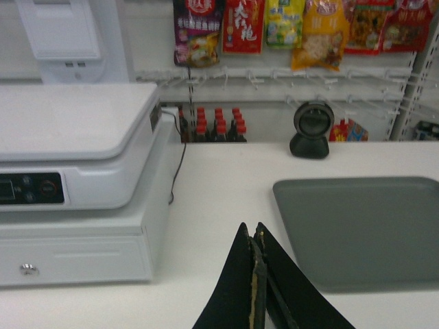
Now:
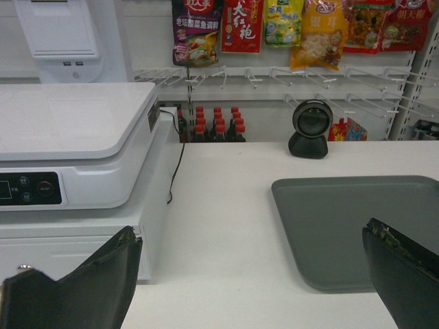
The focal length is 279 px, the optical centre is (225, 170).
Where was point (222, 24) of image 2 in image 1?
[223, 25]
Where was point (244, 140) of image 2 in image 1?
[245, 140]
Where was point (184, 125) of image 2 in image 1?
[185, 126]
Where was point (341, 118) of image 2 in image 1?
[343, 120]
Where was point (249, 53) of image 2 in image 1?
[250, 54]
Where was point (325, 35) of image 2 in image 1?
[326, 37]
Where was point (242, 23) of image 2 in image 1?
[243, 25]
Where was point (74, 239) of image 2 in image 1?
[76, 239]
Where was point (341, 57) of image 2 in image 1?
[342, 59]
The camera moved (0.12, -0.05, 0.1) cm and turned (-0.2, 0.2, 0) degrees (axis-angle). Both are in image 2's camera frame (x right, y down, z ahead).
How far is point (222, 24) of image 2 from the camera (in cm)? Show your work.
Match in image 1: (223, 25)
Lens distortion: small
Without the rotation = (223, 25) rotated by (0.2, -0.2, 0) degrees = (222, 24)
Shift in x = 222 - 222 = 0 px, too small to triangulate
Depth ≈ 94.2 cm
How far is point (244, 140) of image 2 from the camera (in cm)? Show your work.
Match in image 1: (245, 140)
Lens distortion: small
Without the rotation = (245, 140) rotated by (0.2, -0.2, 0) degrees = (244, 139)
Shift in y = 139 - 140 = -1 px, too small to triangulate
Depth ≈ 91.0 cm
